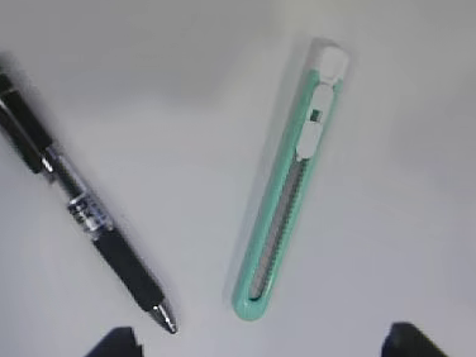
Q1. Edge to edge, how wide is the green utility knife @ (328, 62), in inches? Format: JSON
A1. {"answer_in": 0.6}

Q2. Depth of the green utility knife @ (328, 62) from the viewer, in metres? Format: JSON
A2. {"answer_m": 0.274}

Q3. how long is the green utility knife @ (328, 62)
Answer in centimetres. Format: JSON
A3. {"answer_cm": 12.8}

